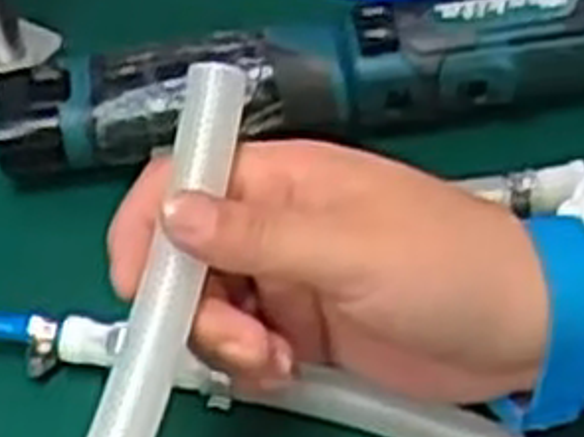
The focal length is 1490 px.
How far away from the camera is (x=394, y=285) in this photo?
1.316ft

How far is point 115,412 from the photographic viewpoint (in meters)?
0.398

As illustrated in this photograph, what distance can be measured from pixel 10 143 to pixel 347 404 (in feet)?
0.536

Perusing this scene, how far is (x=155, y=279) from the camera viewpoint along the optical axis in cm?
41.0

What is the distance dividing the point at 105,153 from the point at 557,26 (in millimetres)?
170

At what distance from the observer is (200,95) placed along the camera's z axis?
423 millimetres

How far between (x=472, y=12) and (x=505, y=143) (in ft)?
0.184

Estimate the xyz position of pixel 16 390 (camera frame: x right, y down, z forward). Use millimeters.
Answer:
(-93, 58, 503)

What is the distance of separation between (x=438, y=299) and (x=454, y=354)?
0.071ft

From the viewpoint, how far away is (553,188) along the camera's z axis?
51.4 cm

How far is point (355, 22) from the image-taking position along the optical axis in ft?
1.781

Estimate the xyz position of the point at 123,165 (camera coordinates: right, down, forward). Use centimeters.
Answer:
(-6.2, -2.0, 55.1)

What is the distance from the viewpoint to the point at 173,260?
40.6 centimetres

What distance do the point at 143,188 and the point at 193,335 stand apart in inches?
1.72

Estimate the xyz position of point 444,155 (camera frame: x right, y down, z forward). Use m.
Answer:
(0.058, -0.024, 0.567)

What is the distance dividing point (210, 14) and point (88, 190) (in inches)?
4.64

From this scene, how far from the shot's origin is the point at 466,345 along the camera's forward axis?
0.417 m

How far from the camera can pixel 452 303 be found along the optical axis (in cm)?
40.8
